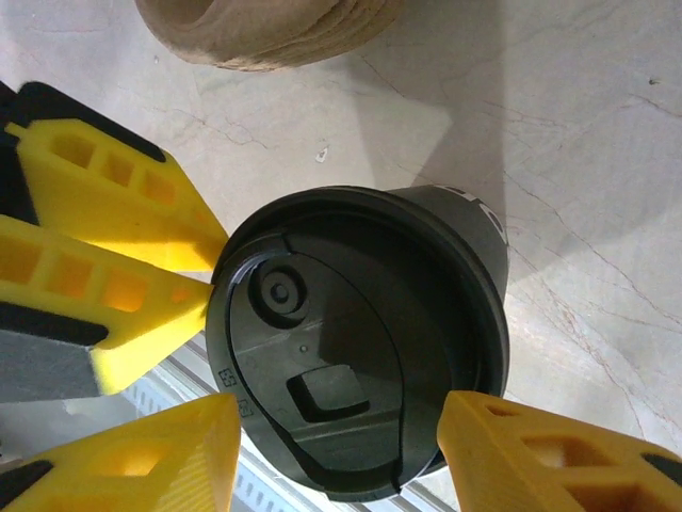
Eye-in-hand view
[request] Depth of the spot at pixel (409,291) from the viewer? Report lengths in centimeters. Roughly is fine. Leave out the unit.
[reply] 9
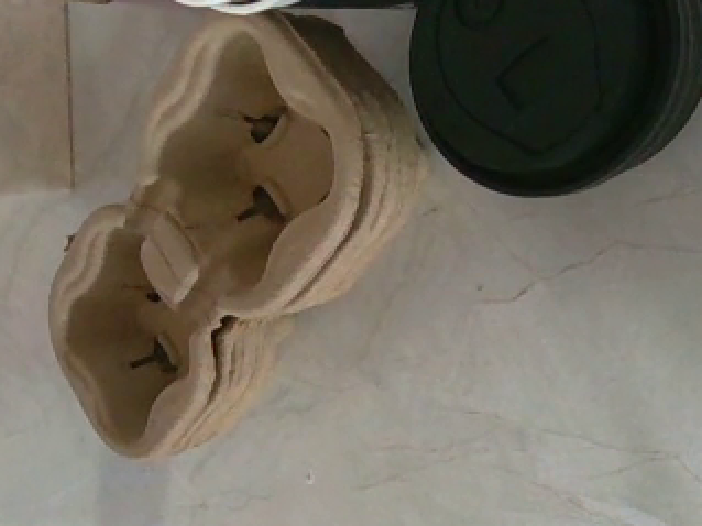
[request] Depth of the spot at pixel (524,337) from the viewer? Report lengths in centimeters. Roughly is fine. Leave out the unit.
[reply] 37
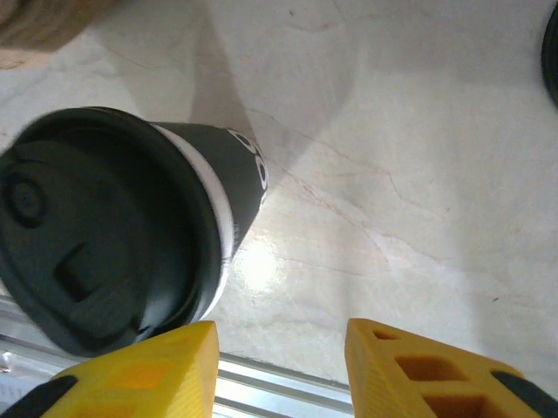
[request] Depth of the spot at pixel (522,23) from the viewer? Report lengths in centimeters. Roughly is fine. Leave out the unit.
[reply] 16
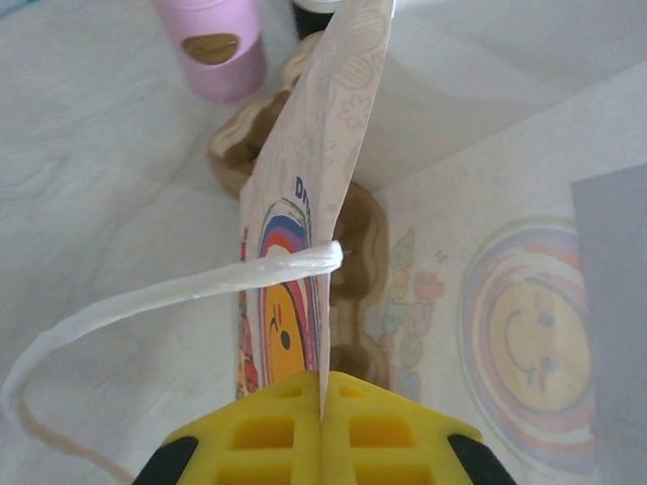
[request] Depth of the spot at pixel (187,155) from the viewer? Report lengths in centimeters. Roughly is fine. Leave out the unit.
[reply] 46
